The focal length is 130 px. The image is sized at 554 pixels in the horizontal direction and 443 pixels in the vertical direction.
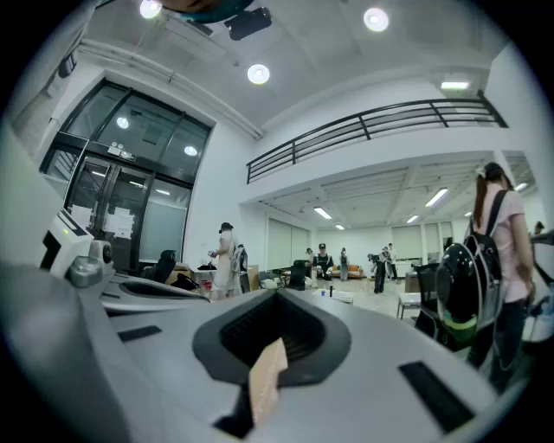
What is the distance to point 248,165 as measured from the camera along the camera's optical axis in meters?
3.704

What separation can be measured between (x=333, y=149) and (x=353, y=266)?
5075mm

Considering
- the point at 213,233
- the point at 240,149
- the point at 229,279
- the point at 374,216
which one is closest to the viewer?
the point at 229,279

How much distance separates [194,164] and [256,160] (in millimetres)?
1653

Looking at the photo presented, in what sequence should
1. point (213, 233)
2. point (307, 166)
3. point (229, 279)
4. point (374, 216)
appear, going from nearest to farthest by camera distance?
point (229, 279), point (307, 166), point (213, 233), point (374, 216)

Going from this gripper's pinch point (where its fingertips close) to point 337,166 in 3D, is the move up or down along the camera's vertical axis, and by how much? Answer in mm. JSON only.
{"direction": "up", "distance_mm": 984}

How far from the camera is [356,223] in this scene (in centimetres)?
531.0

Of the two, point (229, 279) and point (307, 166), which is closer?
point (229, 279)

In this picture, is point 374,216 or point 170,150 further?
point 374,216

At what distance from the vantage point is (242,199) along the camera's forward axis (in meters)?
3.287

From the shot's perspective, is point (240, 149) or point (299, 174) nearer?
point (299, 174)

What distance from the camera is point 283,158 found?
2944mm

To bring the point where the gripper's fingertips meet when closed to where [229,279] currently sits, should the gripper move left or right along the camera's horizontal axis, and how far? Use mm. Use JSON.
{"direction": "left", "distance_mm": 739}

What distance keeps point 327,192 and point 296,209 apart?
162.3 cm

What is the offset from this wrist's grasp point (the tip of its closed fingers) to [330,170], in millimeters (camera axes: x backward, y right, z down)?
(-1877, 864, -943)

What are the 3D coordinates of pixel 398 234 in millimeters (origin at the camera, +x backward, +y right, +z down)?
(-4419, 5149, 471)

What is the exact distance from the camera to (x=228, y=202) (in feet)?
10.388

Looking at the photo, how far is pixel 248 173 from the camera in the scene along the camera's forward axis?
146.79 inches

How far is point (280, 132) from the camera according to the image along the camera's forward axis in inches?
126.36

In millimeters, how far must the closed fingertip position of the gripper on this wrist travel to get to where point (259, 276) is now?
3678

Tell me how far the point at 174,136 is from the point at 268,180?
8.434 ft

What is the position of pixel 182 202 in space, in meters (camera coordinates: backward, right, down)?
(-2.489, -2.118, -0.465)

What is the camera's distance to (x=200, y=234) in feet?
8.297

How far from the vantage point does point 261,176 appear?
133.16 inches

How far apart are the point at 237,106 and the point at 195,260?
405.6 cm

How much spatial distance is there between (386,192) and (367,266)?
3.614 m

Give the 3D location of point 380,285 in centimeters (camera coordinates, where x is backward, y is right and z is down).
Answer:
(-339.5, 333.3, 200.0)
